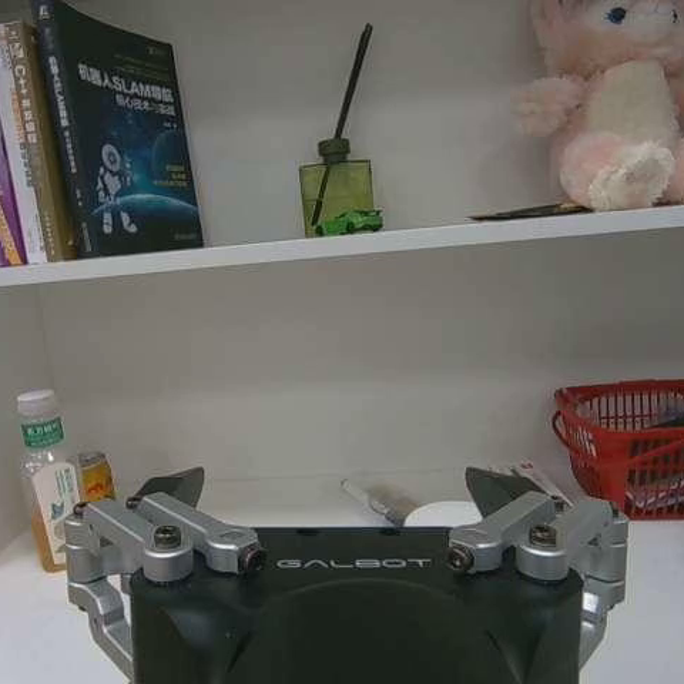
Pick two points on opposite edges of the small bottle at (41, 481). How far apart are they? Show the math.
Actual span ≈ 5.6 cm
Edges: (23, 485), (76, 474)
Span in the image = √((76 - 23)² + (485 - 474)²) = 54 px
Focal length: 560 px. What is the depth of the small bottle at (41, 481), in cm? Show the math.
Distance = focal length · actual span / span in the image = 560 · 5.6 / 54 = 58.1 cm
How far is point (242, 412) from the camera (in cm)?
81.8
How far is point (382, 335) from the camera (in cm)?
77.4
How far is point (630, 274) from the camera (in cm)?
72.9
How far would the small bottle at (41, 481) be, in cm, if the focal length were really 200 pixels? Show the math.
Distance = focal length · actual span / span in the image = 200 · 5.6 / 54 = 20.7 cm
